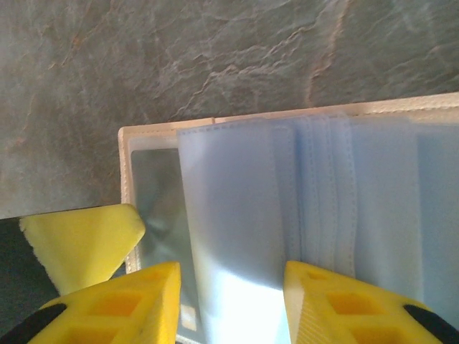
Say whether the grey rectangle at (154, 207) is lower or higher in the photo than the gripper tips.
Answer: Higher
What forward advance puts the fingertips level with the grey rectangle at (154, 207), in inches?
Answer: 1.6in
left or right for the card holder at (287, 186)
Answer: Right
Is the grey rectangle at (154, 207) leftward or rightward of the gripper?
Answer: Left
